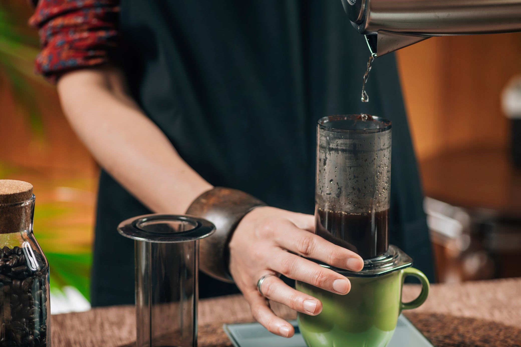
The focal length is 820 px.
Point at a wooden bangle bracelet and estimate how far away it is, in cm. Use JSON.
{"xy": [225, 226], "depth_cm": 69.4}
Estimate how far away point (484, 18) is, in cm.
56.5
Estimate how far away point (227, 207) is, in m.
0.703
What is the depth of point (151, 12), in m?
0.895
